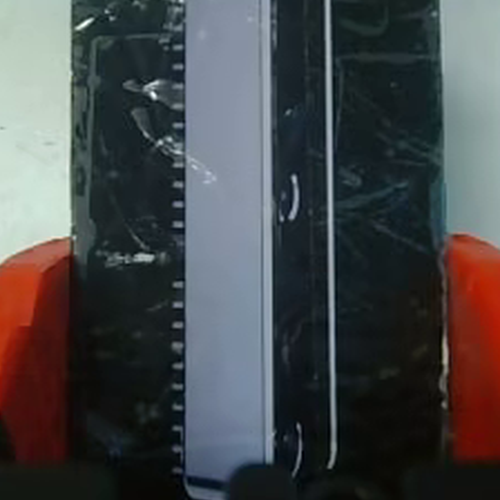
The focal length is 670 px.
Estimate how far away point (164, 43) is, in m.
0.112
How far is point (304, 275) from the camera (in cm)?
10.9
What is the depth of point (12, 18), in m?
0.187
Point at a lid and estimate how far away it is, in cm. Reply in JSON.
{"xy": [255, 179], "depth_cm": 11.0}
